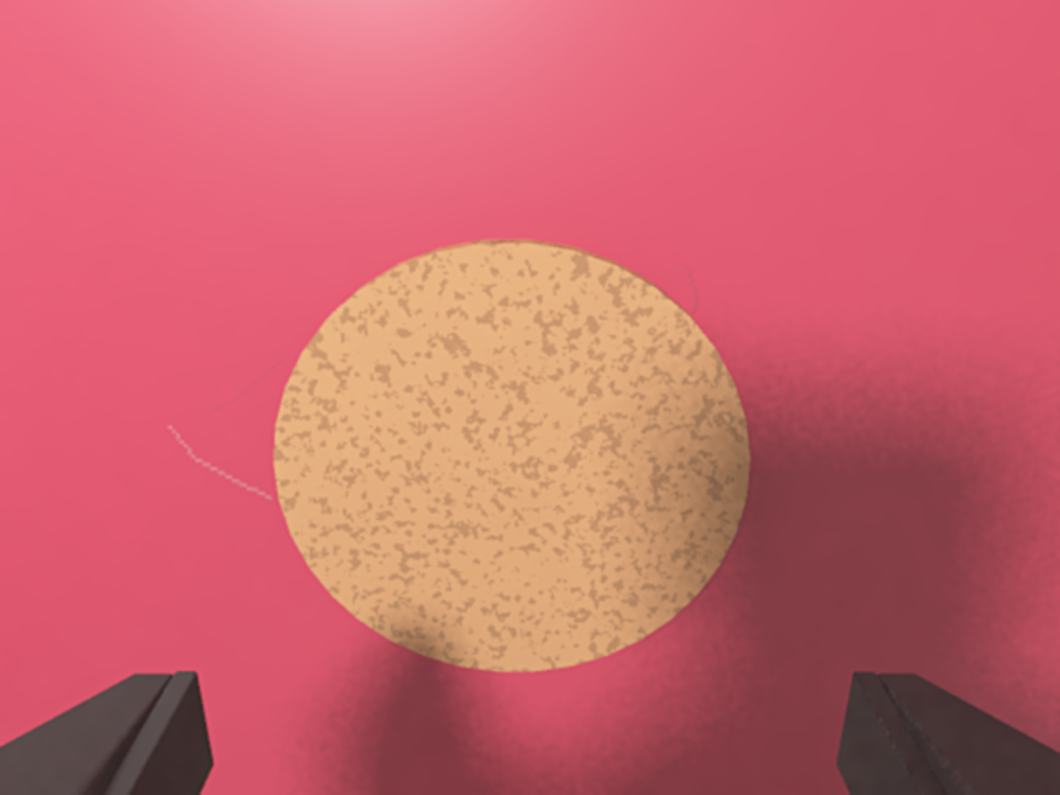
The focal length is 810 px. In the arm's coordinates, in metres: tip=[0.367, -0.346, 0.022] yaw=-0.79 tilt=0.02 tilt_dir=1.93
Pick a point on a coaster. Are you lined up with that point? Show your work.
Coaster: pixel (512, 456)
Spot straight below the gripper: (532, 454)
Offset right in the image ≈ -0.003 m
Offset up in the image ≈ 0.000 m
Image right, in the arm's axes = (cos(yaw), sin(yaw)) = (cos(-0.79), sin(-0.79)) = (0.704, -0.710)
Image up, in the arm's axes = (-sin(yaw), cos(yaw)) = (0.710, 0.704)
Move = offset right × image right + offset up × image up = -0.003 × (0.704, -0.710) + 0.000 × (0.710, 0.704) = (-0.002, 0.002) m
Goal = tip + move = (0.367, -0.346) + (-0.002, 0.002) = (0.365, -0.344) m
Length of the move = √((-0.002)² + 0.002²) = 0.003 m
Lined up (within 0.02 m)? 0.003 < 0.02, so yes
